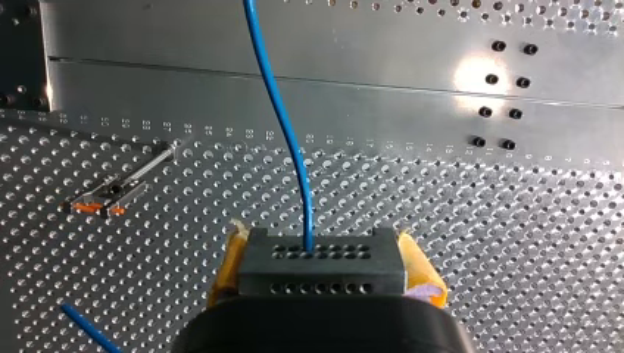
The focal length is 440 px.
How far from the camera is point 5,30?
1.313 ft

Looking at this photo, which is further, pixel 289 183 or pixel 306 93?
pixel 289 183

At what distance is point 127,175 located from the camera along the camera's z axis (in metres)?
0.348

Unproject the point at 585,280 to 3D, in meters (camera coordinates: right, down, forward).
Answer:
(0.299, 0.101, 0.491)

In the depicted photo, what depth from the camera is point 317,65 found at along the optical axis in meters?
0.416

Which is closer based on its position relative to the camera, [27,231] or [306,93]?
[306,93]

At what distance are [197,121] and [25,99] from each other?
6.30 inches

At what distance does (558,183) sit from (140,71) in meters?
0.427

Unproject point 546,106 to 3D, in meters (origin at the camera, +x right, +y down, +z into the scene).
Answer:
(0.225, -0.080, 0.431)

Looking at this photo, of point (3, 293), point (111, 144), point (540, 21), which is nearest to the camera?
point (540, 21)

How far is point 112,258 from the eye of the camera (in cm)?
48.0

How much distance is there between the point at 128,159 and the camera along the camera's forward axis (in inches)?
17.44

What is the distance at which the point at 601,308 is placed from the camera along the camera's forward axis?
0.503 m

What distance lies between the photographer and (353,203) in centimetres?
46.0

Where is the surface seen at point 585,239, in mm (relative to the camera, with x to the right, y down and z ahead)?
(291, 54, 478)

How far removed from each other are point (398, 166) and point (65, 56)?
1.091 ft

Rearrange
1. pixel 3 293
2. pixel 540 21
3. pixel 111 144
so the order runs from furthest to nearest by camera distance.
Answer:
pixel 3 293, pixel 111 144, pixel 540 21

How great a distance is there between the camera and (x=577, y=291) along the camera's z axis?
49.6cm

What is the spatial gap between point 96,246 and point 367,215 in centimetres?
28.9

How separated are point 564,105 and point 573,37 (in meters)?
0.062

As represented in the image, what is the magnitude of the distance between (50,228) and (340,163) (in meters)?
0.310

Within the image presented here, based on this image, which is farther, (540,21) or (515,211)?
(515,211)

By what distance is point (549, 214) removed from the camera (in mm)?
466
